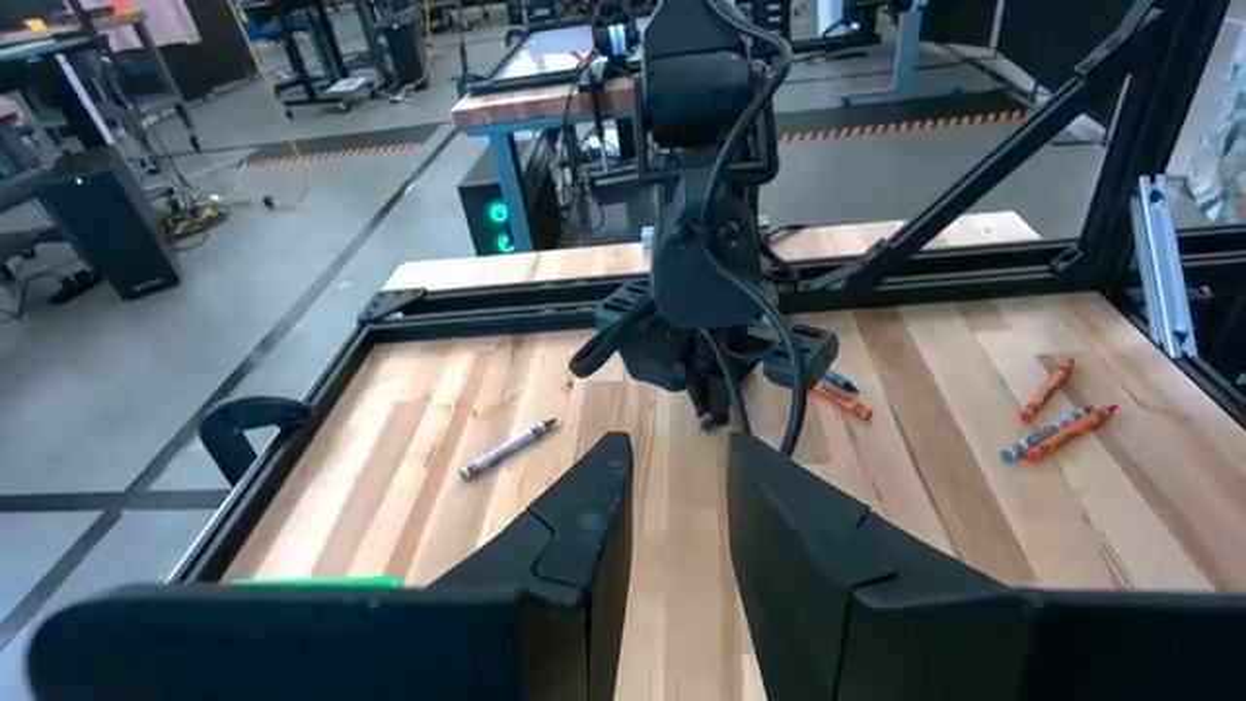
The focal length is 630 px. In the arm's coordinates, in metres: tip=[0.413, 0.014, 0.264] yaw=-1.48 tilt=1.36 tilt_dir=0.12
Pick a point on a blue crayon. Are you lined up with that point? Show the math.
Blue crayon: pixel (842, 382)
Spot straight below the gripper: below the picture
Gap right in the picture ≈ 0.133 m
Gap up in the picture ≈ 0.349 m
Picture right, in the arm's axes = (cos(yaw), sin(yaw)) = (cos(-1.48), sin(-1.48)) = (0.091, -0.996)
Picture up, in the arm's axes = (-sin(yaw), cos(yaw)) = (0.996, 0.091)
Move = gap right · picture right + gap up · picture up = 0.133 · (0.091, -0.996) + 0.349 · (0.996, 0.091) = (0.360, -0.101) m
New position = tip + move = (0.413, 0.014) + (0.360, -0.101) = (0.773, -0.087) m
Distance to move = √(0.360² + (-0.101)²) = 0.374 m
Lined up (within 0.02 m)? 0.374 ≥ 0.02, so no
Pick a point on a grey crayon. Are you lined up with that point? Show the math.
Grey crayon: pixel (530, 437)
Spot straight below the gripper: below the picture
Gap right in the picture ≈ -0.127 m
Gap up in the picture ≈ 0.323 m
Picture right, in the arm's axes = (cos(yaw), sin(yaw)) = (cos(-1.48), sin(-1.48)) = (0.091, -0.996)
Picture up, in the arm's axes = (-sin(yaw), cos(yaw)) = (0.996, 0.091)
Move = gap right · picture right + gap up · picture up = -0.127 · (0.091, -0.996) + 0.323 · (0.996, 0.091) = (0.310, 0.156) m
New position = tip + move = (0.413, 0.014) + (0.310, 0.156) = (0.723, 0.170) m
Distance to move = √(0.310² + 0.156²) = 0.347 m
Lined up (within 0.02 m)? 0.347 ≥ 0.02, so no
